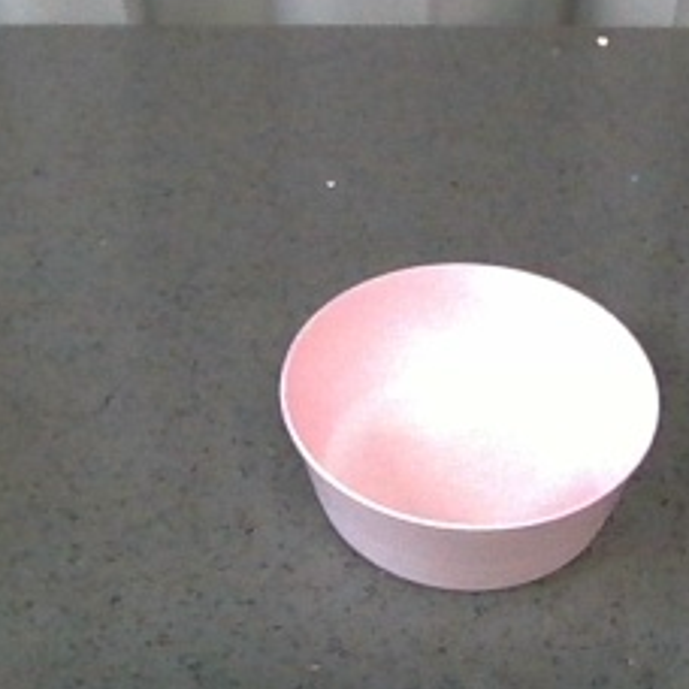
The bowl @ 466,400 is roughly 11.8 cm across.
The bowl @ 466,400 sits 44.1 cm from the camera.
